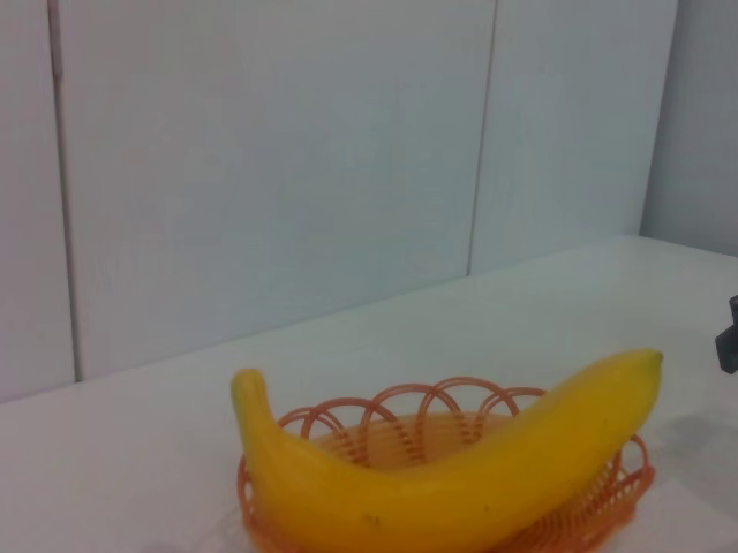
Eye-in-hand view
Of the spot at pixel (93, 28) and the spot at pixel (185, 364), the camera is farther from the spot at pixel (185, 364).
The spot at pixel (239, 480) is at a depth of 269 millimeters.
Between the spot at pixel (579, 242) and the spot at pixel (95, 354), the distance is 590 millimeters.
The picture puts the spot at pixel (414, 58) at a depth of 567 millimeters.
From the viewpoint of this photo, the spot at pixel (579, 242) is 841 millimeters away.
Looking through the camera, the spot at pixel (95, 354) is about 442 millimeters away.
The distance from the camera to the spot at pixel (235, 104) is 463 millimeters.
